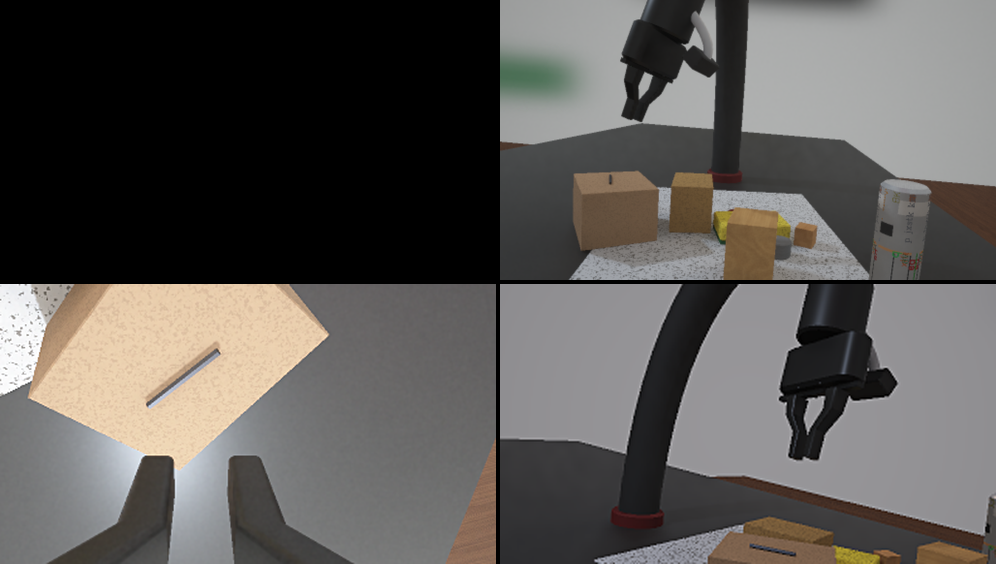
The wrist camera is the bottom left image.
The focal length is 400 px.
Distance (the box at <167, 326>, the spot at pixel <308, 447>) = 9.2 inches
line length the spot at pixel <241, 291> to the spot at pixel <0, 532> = 13.3 inches
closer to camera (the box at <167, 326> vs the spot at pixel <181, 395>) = The box at <167, 326>
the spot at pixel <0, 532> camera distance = 14.2 inches
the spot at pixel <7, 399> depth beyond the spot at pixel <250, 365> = 2.4 inches
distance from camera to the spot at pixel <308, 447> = 15.3 inches
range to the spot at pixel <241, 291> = 7.2 inches
